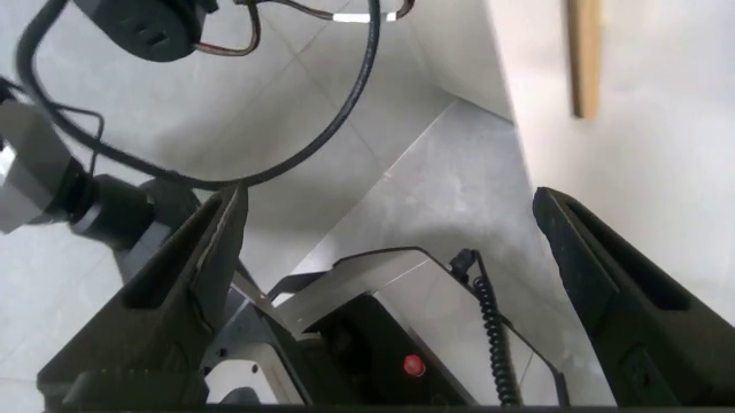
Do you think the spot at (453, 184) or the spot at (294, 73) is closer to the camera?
The spot at (294, 73).
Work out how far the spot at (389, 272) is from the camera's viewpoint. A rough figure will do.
57 cm.
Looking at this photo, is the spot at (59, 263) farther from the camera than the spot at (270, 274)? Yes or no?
No.
